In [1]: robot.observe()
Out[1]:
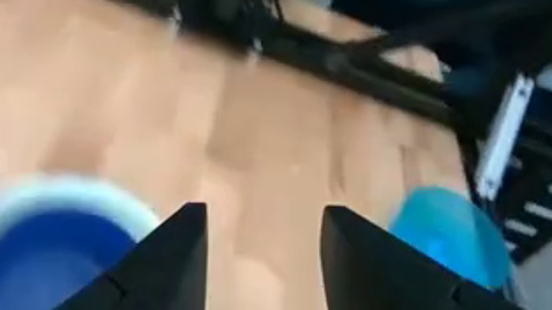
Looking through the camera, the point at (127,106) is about 58.4 cm away.
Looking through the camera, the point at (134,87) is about 60.6 cm away.
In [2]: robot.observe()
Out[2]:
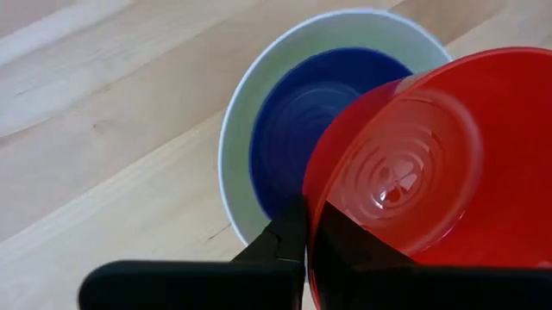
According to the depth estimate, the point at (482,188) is 13.8 cm from the camera.
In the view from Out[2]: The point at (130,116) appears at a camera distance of 17.6 cm.
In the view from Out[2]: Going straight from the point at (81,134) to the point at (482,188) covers 22.8 cm.
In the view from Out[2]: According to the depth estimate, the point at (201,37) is 17.8 cm from the camera.
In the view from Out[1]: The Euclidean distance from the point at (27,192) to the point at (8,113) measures 14.6 cm.
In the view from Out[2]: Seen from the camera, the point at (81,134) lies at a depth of 17.1 cm.
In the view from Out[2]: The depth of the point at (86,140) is 17.2 cm.
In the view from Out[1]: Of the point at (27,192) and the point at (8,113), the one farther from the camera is the point at (8,113).
